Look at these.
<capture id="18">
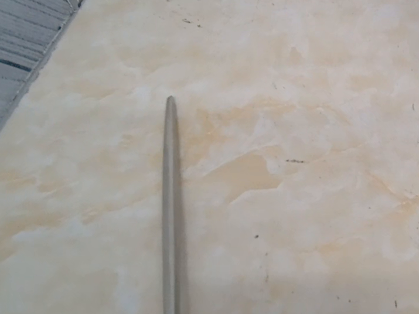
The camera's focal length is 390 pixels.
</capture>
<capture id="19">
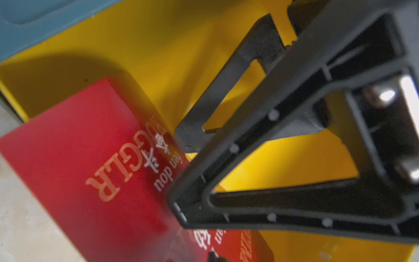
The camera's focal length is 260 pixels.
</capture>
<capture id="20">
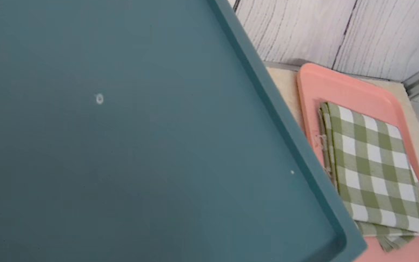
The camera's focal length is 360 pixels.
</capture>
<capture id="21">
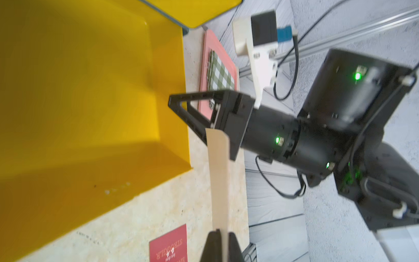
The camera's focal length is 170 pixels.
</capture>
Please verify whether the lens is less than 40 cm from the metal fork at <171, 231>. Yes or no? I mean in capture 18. yes
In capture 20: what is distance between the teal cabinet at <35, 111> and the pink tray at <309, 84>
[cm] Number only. 50.6
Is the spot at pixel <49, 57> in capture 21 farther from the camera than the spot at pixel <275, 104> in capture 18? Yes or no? no
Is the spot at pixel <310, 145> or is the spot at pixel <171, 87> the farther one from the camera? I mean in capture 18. spot at pixel <171, 87>
